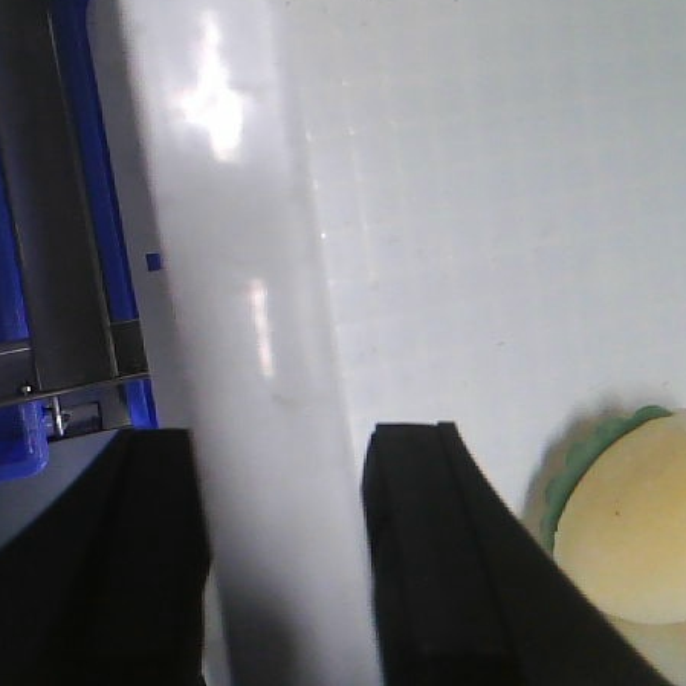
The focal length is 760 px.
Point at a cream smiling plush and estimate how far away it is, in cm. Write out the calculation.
Pixel: (669, 518)
Edges: (668, 411), (668, 622)
Span in the image = 622 - 411 = 211 px
Actual span: about 7.8 cm
Distance from the camera = focal length * actual span / span in the image = 760 * 7.8 / 211 = 28.1 cm
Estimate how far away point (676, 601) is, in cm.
27.1
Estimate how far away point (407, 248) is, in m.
0.297
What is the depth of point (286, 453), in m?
0.081
